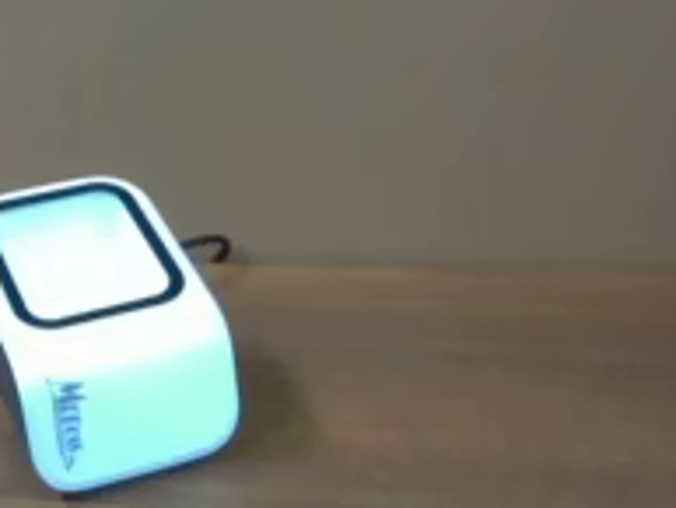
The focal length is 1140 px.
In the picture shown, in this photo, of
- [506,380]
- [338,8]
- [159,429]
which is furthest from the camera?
[338,8]

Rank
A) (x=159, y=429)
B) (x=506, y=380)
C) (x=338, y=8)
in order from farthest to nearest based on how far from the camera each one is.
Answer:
1. (x=338, y=8)
2. (x=506, y=380)
3. (x=159, y=429)

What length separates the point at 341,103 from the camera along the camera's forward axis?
1.982ft

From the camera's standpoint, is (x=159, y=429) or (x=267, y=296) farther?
(x=267, y=296)

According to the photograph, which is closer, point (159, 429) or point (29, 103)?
point (159, 429)

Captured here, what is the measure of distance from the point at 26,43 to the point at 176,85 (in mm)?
84

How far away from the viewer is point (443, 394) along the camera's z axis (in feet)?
1.69

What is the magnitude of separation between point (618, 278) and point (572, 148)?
0.07 metres

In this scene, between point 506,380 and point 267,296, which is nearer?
point 506,380

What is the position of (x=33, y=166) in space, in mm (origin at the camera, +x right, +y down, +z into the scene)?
(-172, -50, 625)

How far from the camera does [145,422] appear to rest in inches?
17.36

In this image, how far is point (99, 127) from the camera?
0.61 metres

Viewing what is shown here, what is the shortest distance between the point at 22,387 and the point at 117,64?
23.6cm

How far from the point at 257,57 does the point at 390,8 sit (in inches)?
2.77

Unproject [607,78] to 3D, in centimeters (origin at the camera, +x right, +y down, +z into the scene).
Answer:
(12.6, -8.4, 59.4)

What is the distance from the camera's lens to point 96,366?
427 millimetres

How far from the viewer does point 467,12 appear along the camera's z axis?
1.909 ft

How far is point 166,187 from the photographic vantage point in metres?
0.63

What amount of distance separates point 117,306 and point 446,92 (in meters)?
0.23

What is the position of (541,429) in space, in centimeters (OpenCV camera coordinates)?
(8.0, 7.2, 48.8)

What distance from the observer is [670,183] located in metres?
0.62

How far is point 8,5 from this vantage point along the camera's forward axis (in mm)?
588

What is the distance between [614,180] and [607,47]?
0.227ft
